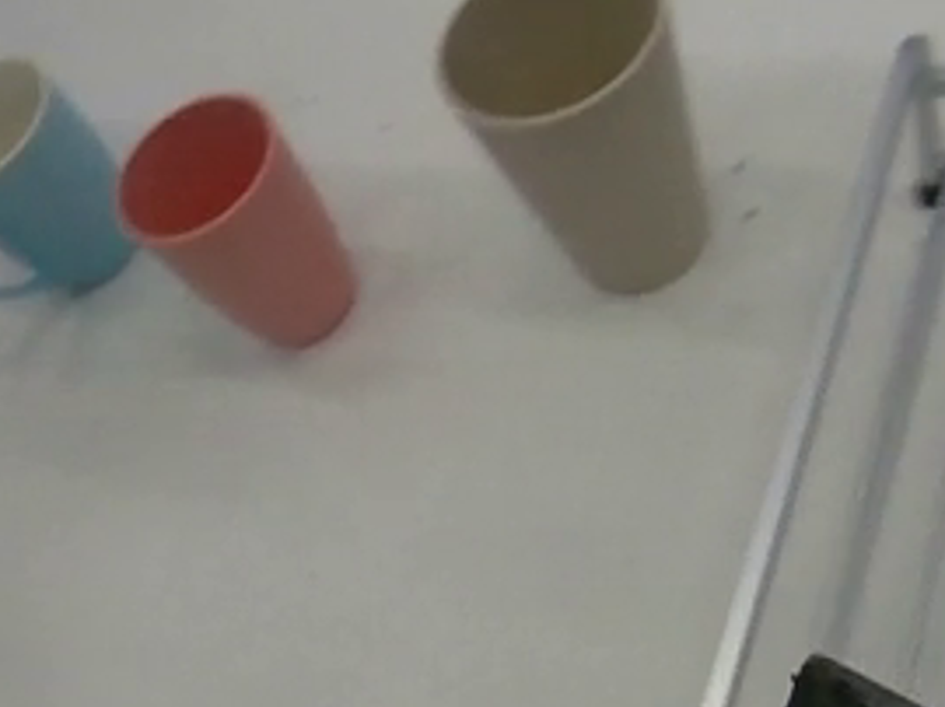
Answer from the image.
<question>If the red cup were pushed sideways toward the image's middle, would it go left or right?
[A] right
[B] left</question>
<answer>[A] right</answer>
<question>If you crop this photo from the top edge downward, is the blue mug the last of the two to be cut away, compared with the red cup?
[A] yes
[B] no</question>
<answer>[B] no</answer>
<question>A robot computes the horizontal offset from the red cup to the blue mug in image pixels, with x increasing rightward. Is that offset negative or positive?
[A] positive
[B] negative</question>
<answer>[B] negative</answer>
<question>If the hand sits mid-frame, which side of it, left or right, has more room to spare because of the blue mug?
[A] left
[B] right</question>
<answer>[B] right</answer>
